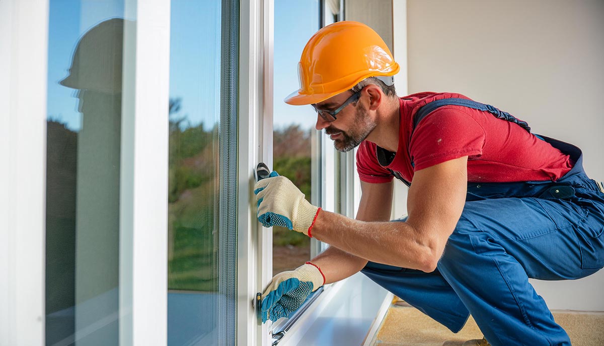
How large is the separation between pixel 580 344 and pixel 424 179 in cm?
159

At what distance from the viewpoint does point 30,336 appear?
61cm

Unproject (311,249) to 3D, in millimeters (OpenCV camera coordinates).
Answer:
(53, 416, 2508)

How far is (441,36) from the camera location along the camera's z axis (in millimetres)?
3400

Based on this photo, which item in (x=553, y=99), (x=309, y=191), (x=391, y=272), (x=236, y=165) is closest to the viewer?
(x=236, y=165)

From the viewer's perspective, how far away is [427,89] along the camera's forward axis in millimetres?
3430

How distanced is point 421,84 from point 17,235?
3.20m

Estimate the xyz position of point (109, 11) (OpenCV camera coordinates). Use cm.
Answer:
(-29, -25, 71)

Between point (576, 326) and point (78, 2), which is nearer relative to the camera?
point (78, 2)

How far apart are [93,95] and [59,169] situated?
0.12 metres

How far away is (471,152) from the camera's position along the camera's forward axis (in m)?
1.26

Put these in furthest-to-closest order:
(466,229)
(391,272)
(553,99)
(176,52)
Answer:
1. (553,99)
2. (391,272)
3. (466,229)
4. (176,52)

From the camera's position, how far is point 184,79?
926 millimetres

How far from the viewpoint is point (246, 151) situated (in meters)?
1.16

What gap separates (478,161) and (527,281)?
16.0 inches

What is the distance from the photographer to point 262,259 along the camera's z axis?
122 centimetres

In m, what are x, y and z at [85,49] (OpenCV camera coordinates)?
(-0.31, -0.18, 0.67)

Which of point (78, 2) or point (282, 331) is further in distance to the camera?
point (282, 331)

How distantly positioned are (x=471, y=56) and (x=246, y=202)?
2.72 meters

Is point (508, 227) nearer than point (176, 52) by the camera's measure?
No

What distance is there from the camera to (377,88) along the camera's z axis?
1404mm

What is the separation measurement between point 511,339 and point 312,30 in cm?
164

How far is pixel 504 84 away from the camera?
3279 millimetres
